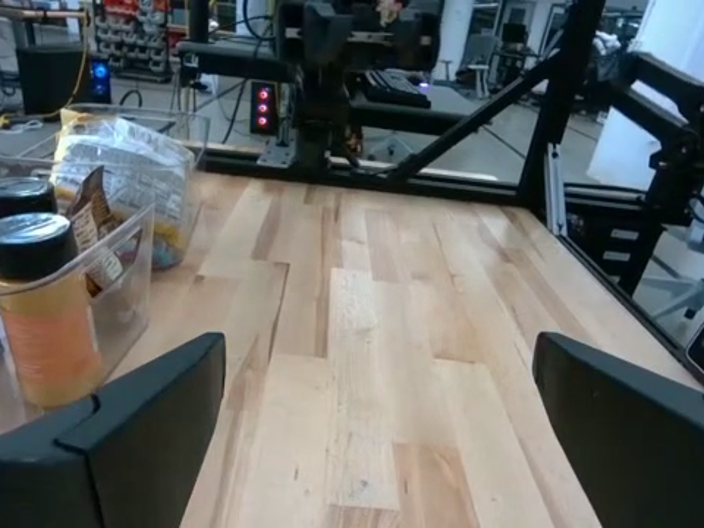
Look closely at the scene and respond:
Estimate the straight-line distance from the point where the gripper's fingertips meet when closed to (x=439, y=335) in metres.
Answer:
0.320

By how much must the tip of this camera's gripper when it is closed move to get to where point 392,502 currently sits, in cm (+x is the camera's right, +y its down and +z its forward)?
(1.5, 11.3, 15.5)

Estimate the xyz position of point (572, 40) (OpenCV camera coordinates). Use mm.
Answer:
(309, -314, 670)

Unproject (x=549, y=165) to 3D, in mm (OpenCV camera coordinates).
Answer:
(302, -152, 734)

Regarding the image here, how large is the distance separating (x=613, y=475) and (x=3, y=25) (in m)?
5.677

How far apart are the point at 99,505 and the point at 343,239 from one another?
0.521 metres

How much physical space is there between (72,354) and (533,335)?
37.0 cm

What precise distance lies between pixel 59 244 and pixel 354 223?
1.348 ft

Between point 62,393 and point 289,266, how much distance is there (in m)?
0.254

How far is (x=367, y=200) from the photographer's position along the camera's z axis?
71.5 centimetres

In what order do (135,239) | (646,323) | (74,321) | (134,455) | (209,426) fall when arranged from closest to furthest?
(134,455)
(209,426)
(74,321)
(135,239)
(646,323)

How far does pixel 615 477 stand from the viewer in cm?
8.1

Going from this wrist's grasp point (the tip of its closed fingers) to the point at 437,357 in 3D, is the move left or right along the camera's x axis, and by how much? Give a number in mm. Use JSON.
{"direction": "right", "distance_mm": 63}

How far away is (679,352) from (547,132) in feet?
1.336

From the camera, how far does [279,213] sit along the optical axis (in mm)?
628

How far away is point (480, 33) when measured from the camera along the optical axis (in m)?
4.932

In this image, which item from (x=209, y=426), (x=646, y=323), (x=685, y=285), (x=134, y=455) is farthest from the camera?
(x=685, y=285)

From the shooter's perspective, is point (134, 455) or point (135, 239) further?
point (135, 239)

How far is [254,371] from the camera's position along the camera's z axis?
0.346 meters

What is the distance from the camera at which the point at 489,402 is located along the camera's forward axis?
1.147 ft

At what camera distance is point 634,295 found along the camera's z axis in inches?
33.56

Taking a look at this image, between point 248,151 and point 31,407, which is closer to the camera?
point 31,407

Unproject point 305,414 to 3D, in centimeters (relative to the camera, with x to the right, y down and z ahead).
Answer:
(-3.1, 10.0, 31.5)

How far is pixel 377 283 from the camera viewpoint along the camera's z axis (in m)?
0.491

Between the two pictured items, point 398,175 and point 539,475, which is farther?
point 398,175

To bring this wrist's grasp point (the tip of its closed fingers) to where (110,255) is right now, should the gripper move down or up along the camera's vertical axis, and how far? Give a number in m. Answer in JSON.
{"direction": "up", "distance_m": 0.025}

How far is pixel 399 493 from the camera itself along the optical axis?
0.270m
